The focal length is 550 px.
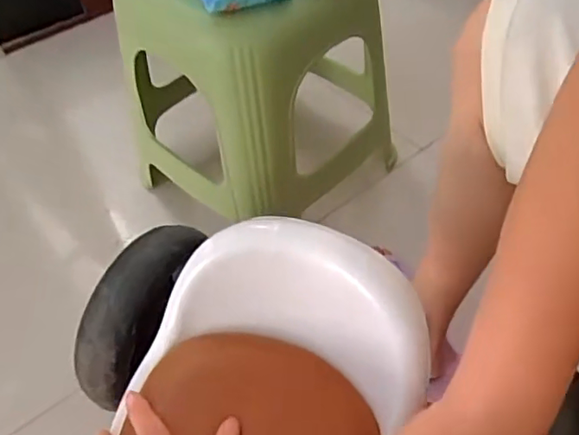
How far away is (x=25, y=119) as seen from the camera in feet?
4.434

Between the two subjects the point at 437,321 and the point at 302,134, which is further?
the point at 302,134

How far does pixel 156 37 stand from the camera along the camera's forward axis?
2.123ft

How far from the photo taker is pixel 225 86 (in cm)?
65.3

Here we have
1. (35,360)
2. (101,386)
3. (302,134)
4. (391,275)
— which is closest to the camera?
(391,275)

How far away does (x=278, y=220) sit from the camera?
38.7 centimetres

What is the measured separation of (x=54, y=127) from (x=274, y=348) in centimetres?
116.7

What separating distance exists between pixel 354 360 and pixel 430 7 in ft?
3.773

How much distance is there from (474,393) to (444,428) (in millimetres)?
26

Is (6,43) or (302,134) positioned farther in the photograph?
(6,43)

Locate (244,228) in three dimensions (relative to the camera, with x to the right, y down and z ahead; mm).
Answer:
(-31, 8, 393)

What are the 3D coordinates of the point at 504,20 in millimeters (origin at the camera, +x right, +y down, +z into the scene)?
(148, -135, 369)

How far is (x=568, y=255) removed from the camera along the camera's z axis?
278 millimetres

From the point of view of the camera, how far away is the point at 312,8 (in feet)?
2.050

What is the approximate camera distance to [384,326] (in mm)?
353

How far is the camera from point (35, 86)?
1295mm

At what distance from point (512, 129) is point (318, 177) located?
400mm

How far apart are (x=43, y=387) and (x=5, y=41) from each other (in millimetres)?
752

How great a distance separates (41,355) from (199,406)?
0.607 metres

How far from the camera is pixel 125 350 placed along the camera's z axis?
0.552 metres

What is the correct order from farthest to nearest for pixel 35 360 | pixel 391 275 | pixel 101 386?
1. pixel 35 360
2. pixel 101 386
3. pixel 391 275

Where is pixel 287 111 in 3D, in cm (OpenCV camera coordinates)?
(-0.1, -13.4, 69.8)

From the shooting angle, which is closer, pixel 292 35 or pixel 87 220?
pixel 292 35
